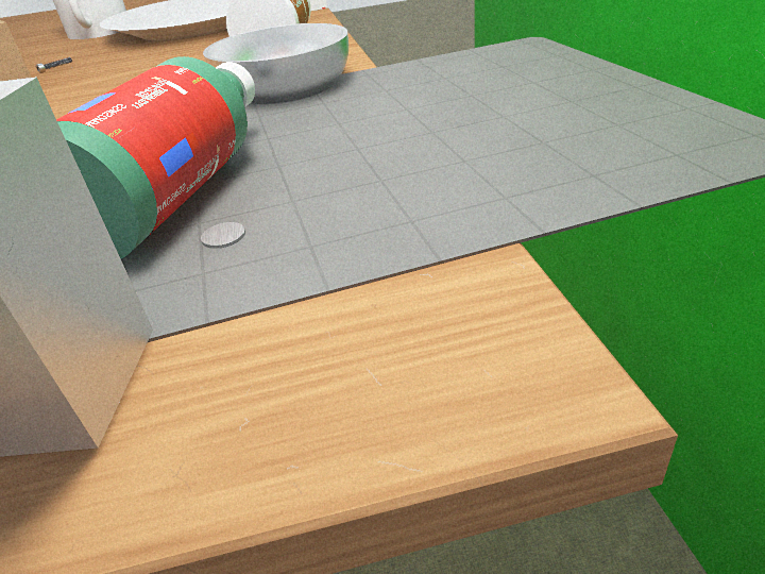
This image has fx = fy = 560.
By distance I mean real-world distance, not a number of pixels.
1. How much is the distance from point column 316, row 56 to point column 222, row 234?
roughly 205 mm
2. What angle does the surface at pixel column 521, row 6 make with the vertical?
roughly 0°
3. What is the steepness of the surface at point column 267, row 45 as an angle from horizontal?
roughly 79°
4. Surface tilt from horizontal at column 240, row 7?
roughly 90°
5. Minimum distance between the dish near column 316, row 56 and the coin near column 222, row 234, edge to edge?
roughly 177 mm
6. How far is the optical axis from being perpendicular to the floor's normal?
roughly 36°
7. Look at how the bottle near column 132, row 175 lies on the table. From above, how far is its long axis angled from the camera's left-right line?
roughly 76°
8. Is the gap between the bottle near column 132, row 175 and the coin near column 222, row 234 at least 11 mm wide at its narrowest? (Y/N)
Y
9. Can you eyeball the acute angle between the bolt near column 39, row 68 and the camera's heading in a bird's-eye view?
roughly 44°
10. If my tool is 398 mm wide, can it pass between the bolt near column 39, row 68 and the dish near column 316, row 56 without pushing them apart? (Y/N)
N
